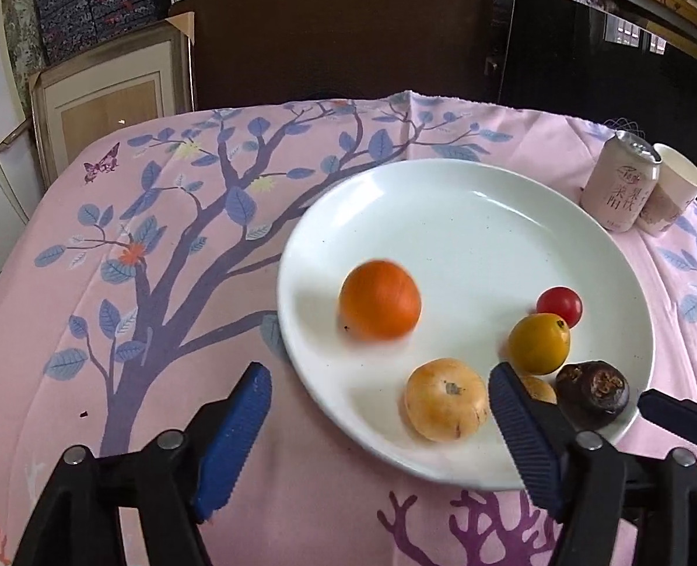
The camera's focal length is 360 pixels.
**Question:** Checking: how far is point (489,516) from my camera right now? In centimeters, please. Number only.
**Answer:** 15.0

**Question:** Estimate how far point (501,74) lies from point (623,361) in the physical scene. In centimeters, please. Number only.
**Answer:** 96.5

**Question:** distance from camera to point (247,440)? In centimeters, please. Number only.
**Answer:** 9.3

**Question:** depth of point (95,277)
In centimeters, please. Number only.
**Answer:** 25.0

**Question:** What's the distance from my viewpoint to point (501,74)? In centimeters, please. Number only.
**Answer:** 84.1

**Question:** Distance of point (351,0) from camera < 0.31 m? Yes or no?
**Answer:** No.

